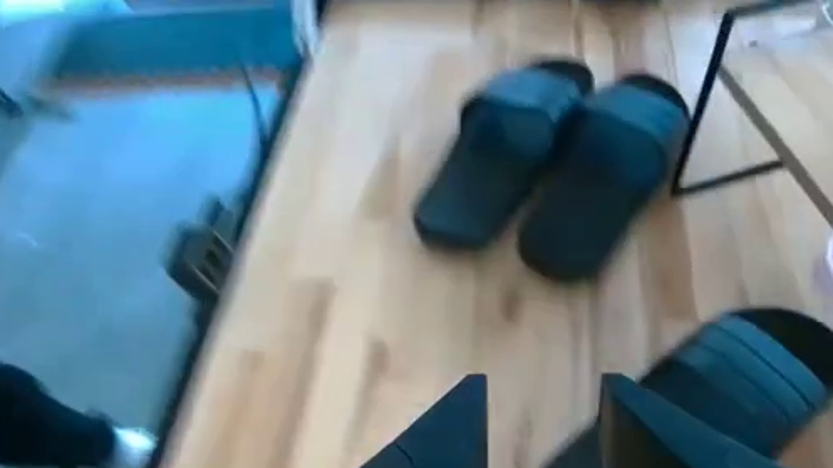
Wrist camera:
Operator: Would lining up on the outermost black slide at 753,374 mean heading right? Answer yes or no.
Robot: yes
Operator: The outermost black slide at 753,374 — how far ahead of the fingertips along the approach axis? Measure in cm. Digits only.
Robot: 21.8
